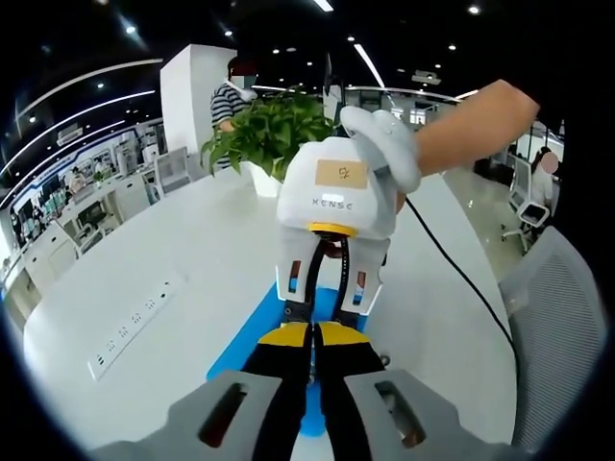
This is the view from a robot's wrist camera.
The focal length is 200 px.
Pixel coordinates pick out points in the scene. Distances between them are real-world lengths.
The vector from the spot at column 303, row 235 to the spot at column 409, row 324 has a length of 20.4 centimeters.
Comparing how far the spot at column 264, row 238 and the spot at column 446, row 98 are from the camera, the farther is the spot at column 446, row 98.
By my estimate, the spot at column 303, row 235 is 16.0 centimeters from the camera.
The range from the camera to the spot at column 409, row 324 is 23.7 centimeters.
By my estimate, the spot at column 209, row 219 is 53.9 centimeters from the camera.
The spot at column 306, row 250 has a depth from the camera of 16.0 centimeters.
